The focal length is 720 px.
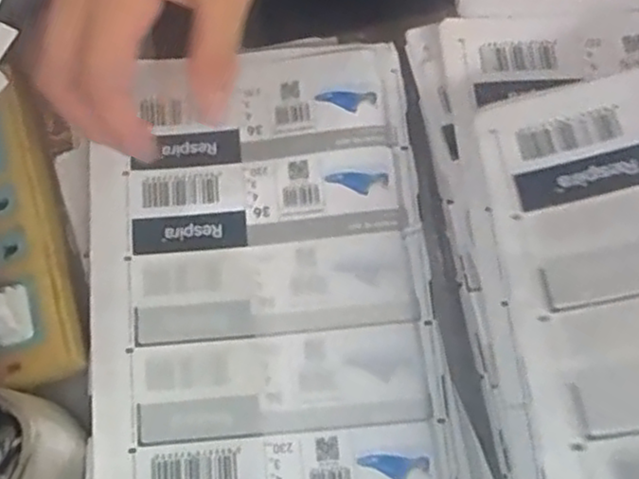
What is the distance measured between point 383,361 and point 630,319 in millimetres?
115

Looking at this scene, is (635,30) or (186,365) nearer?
(186,365)

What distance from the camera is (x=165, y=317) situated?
0.326 metres

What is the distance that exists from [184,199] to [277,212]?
1.80 inches

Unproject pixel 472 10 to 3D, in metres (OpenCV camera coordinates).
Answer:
(0.075, -0.112, 0.360)

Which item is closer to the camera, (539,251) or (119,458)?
(539,251)

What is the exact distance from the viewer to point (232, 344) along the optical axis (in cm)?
32.3

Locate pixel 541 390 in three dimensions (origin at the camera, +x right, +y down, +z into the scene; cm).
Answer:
(7.1, 4.9, 23.5)

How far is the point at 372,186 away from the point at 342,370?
0.288 feet

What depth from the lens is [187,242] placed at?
33.8 centimetres

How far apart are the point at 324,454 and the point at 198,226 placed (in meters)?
0.119

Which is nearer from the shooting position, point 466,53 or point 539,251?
point 539,251

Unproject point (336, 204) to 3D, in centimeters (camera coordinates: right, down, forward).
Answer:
(0.8, -1.6, 34.2)

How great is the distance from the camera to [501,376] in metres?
0.308

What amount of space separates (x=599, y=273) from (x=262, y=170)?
16.5 cm

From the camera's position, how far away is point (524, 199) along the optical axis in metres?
0.275

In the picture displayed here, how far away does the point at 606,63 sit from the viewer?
35.4cm

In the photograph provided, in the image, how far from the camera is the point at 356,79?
1.184ft

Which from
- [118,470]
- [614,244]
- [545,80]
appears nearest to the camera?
[614,244]

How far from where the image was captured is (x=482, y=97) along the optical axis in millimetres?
344

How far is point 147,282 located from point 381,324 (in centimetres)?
10.9

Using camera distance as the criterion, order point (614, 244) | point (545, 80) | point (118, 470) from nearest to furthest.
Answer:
point (614, 244) → point (118, 470) → point (545, 80)

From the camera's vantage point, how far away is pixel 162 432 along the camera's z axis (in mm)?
310
